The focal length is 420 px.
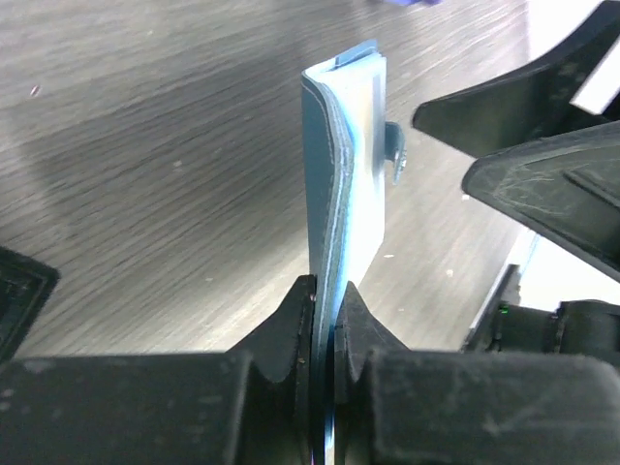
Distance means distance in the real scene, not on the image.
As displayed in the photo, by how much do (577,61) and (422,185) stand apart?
0.155 m

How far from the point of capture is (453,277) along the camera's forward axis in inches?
16.40

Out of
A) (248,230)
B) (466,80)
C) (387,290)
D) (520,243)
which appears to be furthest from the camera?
(520,243)

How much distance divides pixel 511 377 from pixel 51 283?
0.128m

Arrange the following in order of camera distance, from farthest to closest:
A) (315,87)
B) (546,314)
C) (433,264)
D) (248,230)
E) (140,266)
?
(546,314) → (433,264) → (248,230) → (140,266) → (315,87)

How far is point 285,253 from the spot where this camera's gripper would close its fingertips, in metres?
0.081

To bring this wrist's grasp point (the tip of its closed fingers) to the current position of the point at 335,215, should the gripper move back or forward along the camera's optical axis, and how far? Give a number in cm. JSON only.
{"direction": "back", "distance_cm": 5.5}

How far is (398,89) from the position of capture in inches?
11.99

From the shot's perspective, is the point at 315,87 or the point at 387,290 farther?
the point at 387,290

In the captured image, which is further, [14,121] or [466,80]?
[466,80]

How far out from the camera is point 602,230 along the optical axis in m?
0.155

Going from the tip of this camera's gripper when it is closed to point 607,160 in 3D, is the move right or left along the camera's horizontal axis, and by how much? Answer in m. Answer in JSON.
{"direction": "right", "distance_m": 0.101}

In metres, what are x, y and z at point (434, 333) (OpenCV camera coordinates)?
(0.118, 0.096, 0.390)

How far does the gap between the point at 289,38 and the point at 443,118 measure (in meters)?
0.091

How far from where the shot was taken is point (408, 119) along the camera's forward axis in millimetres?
320

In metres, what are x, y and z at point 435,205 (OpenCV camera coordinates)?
(0.112, -0.024, 0.369)

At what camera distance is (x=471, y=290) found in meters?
0.460

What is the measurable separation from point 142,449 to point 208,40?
7.23 inches

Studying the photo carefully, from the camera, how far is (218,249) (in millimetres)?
195

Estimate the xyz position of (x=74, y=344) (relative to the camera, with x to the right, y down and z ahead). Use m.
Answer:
(-0.083, 0.039, 0.150)

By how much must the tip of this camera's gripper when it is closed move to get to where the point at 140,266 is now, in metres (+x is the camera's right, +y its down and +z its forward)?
(-0.070, -0.005, 0.018)

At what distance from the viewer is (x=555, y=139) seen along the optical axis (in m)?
0.146

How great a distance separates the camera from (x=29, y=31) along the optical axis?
5.25 inches

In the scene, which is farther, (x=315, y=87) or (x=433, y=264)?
(x=433, y=264)

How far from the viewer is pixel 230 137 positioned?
7.64 inches

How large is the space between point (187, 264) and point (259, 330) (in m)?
0.097

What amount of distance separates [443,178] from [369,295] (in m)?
0.147
